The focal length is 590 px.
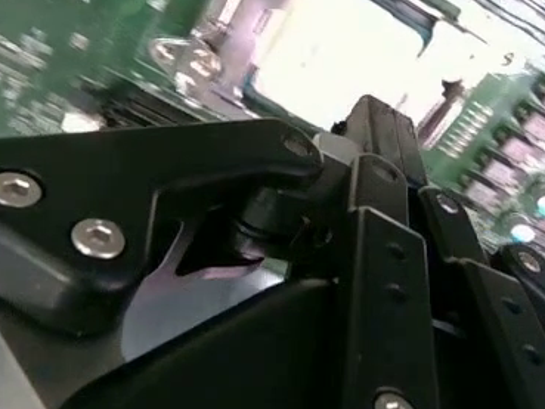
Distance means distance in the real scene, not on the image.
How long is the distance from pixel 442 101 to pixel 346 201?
0.094 m

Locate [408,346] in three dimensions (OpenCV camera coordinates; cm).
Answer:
(1.8, 1.8, 7.5)

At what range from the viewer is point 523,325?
8.9 cm

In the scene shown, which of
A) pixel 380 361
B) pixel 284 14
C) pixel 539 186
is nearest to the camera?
pixel 380 361

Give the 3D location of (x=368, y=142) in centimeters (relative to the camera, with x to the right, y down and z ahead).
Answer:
(2.3, -1.5, 13.7)

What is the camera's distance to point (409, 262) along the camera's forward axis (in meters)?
0.093

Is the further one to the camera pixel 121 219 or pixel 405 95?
pixel 405 95

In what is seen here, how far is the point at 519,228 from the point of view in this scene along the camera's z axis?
208mm

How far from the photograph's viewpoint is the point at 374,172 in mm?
120

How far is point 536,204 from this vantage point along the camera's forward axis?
20.3cm

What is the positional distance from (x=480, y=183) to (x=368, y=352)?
144 millimetres

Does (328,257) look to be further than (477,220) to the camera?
No

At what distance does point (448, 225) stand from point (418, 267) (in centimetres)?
2.8

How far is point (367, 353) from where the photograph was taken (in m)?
0.071

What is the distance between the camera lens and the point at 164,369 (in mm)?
69

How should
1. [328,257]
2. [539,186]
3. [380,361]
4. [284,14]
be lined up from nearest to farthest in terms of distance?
[380,361], [328,257], [284,14], [539,186]

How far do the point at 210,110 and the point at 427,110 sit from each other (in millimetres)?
73

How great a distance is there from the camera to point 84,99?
0.187 meters

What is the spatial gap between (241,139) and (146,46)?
0.324ft

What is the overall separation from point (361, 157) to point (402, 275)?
4.0cm

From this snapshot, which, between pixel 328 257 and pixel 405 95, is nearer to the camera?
pixel 328 257

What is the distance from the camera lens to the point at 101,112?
0.192m

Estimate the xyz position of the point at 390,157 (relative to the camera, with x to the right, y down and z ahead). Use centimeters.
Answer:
(2.8, -1.1, 13.5)
